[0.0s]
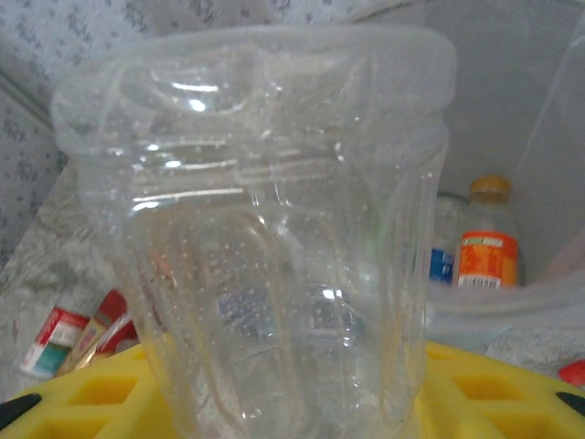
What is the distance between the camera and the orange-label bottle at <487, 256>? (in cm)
34.5

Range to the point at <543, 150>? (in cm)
31.6

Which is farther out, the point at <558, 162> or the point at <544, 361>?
point at <544, 361>

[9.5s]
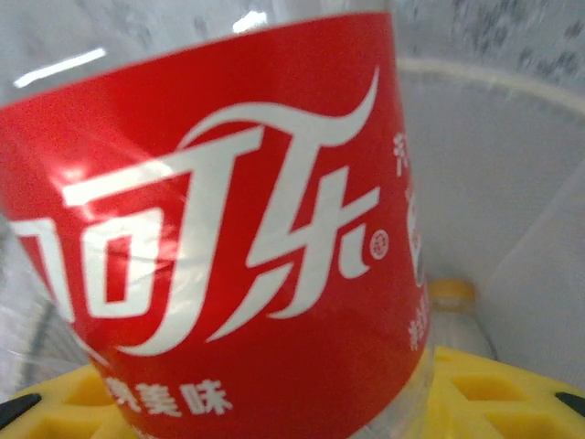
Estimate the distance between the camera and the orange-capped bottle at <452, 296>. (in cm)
28.5

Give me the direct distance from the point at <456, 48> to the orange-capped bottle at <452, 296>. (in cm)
20.6

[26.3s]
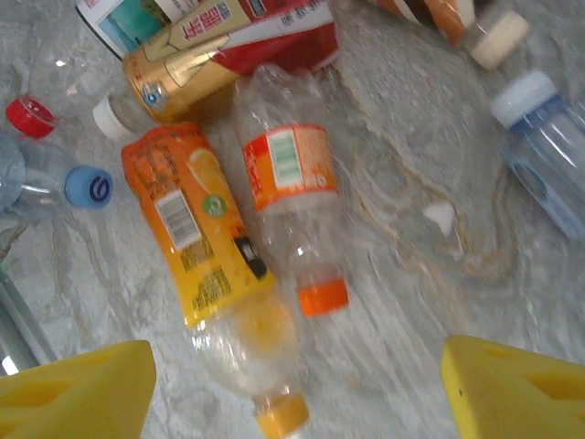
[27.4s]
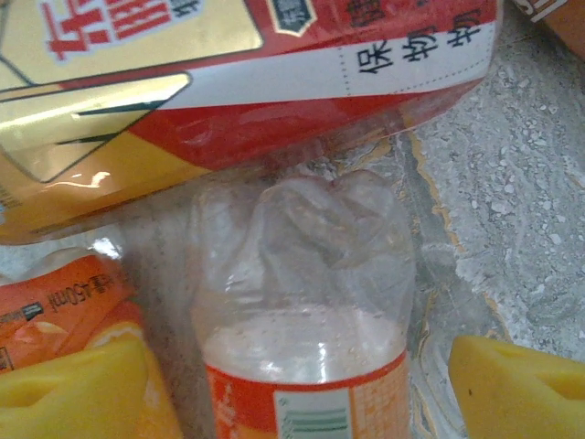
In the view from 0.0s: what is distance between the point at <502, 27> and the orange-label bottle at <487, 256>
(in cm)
20.0

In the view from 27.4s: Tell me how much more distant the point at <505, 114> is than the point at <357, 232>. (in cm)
4.2

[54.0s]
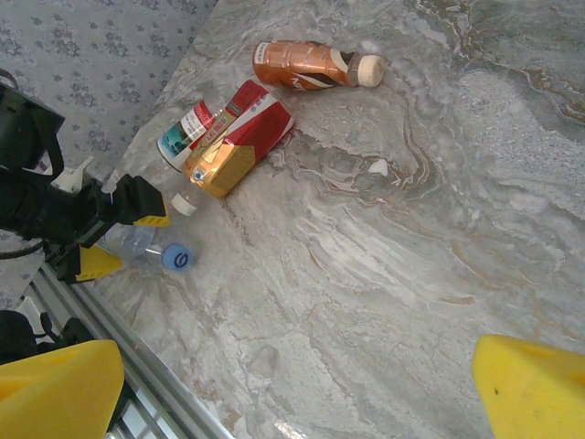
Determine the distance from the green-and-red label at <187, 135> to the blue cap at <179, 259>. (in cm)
15.8

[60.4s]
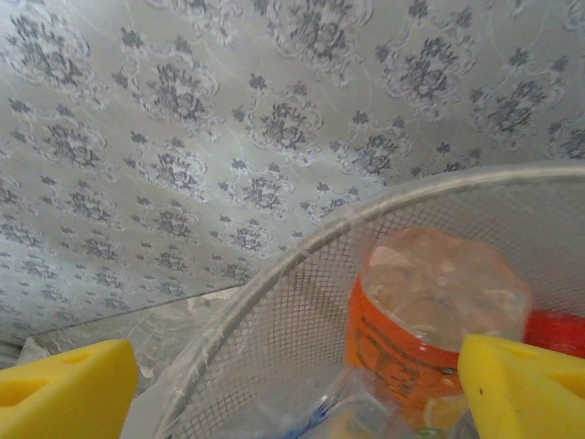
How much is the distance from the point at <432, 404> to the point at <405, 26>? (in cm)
21.9

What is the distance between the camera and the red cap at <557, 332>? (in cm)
17.6

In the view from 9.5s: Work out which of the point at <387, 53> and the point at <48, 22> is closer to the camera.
point at <387, 53>

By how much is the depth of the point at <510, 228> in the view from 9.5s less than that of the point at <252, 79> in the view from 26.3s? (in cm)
3.7

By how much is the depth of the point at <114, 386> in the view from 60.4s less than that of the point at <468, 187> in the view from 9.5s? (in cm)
9.6

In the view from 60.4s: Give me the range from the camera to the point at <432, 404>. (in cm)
12.7

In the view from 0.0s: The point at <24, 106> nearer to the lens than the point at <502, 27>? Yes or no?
no

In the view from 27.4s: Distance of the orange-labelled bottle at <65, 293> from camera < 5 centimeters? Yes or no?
no

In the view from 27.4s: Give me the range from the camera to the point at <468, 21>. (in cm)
6.8

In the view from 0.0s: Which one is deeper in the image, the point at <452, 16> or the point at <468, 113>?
point at <468, 113>

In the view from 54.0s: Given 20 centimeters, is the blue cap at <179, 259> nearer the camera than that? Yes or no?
no

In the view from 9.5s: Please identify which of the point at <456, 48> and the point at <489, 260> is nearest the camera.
point at <489, 260>

